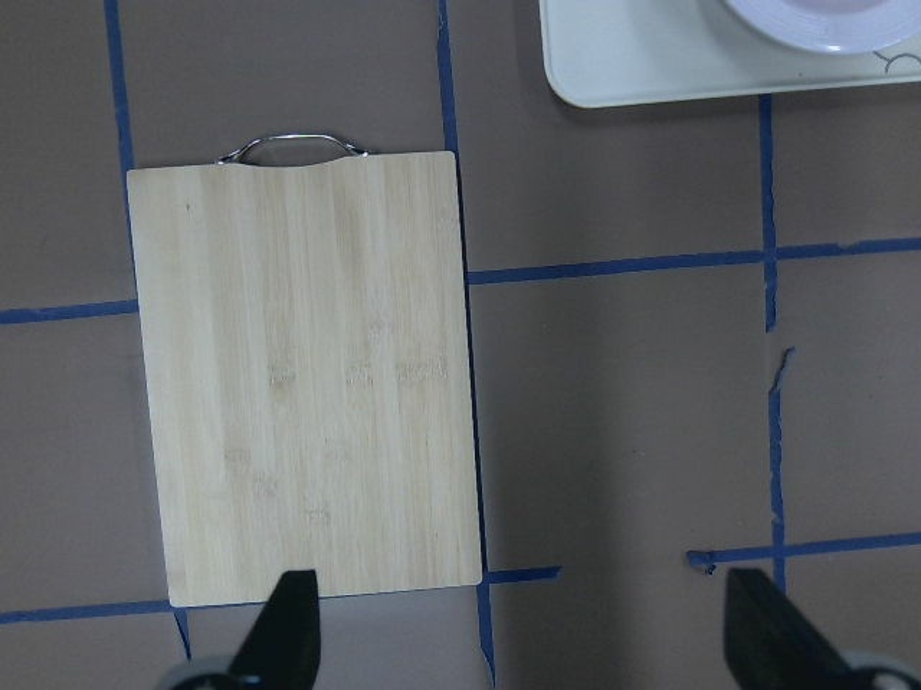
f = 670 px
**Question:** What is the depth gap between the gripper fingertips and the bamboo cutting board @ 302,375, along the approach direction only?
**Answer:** About 34.7cm

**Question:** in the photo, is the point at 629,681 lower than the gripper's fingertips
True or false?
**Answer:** True

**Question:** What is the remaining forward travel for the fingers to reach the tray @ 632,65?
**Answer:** About 36.1cm

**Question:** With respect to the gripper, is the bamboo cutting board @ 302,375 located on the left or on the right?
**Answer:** Left

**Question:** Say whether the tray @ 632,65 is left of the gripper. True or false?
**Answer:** False

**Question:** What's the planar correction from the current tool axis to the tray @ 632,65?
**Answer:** 11.3cm to the right; 23.2cm up

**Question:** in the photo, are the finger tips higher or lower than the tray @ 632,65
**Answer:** Lower

